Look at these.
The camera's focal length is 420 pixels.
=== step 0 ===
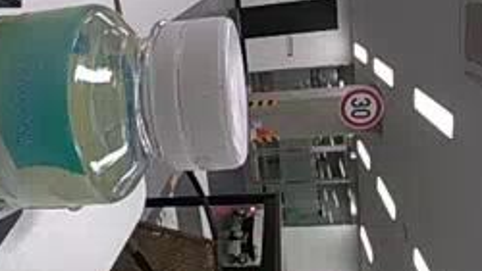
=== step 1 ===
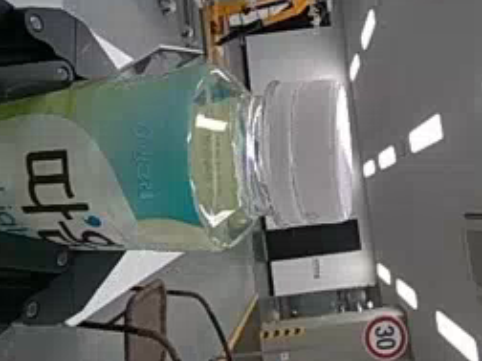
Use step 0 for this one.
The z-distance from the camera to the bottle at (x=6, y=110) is 116 millimetres.
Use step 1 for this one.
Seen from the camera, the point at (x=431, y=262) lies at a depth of 5107 millimetres.
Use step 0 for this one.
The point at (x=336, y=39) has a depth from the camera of 8280 millimetres.
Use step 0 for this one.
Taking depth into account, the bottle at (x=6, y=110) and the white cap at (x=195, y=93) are 56 millimetres apart.
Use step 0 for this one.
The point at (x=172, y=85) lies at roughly 128 millimetres from the camera.
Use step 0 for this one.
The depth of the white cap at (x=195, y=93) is 128 millimetres.
